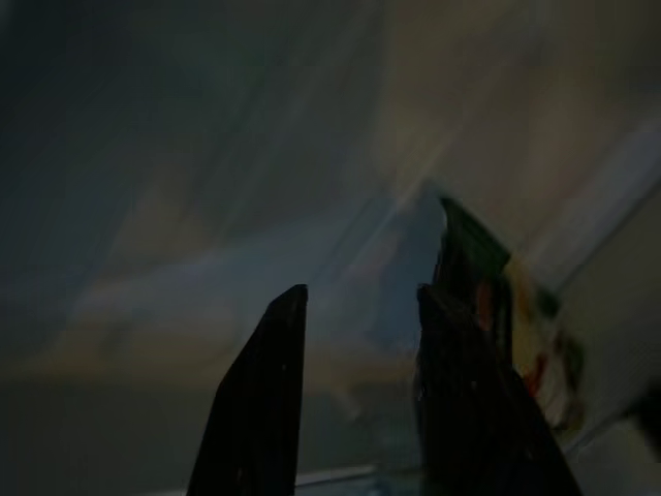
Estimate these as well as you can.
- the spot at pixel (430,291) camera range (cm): 10.0
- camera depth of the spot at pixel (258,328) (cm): 8.6
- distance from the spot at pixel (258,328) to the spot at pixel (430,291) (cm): 4.2
